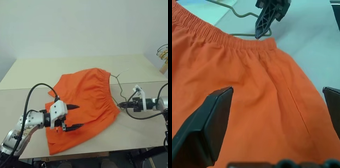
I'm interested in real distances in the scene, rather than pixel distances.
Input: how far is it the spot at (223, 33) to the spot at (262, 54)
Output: 8.1 cm
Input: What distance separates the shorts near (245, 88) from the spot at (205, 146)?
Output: 14.1 cm
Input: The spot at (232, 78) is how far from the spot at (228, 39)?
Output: 8.3 cm
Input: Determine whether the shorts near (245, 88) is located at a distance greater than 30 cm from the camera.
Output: nope
